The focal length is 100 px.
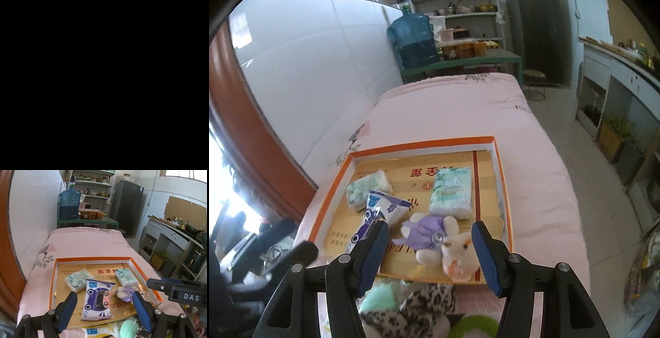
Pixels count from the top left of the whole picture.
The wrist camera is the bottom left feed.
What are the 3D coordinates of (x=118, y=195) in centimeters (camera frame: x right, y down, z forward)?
(34.0, -143.7, 197.8)

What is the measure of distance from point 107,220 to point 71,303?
1374mm

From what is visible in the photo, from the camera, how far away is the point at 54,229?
2.811 ft

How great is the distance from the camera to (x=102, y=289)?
0.735 feet

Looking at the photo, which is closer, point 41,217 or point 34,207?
point 34,207

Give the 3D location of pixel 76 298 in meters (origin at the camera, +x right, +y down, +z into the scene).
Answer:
(-0.034, 0.054, 0.105)

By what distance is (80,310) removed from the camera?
19.3 cm

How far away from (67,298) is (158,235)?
1.551 meters

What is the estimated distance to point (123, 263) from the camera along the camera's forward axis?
396 millimetres

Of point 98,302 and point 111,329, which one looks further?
point 98,302

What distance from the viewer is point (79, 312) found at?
0.189m

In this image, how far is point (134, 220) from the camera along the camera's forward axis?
234.5cm

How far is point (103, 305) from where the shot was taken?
0.627ft

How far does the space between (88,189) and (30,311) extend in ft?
7.661

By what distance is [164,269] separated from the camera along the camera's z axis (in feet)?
3.992

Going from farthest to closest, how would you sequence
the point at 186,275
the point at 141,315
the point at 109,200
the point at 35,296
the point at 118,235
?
the point at 109,200, the point at 186,275, the point at 118,235, the point at 35,296, the point at 141,315

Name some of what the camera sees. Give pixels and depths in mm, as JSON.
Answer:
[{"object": "kitchen counter", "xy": [177, 231], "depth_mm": 939}, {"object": "purple cartoon packet", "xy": [97, 301], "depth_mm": 202}, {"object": "leopard-print plush", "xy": [139, 337], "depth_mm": 107}, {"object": "purple dress", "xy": [124, 292], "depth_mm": 222}, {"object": "mint green sponge", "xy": [129, 331], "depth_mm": 129}, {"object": "orange-rimmed cardboard tray", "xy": [90, 259], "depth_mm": 345}]

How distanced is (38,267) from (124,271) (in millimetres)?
319
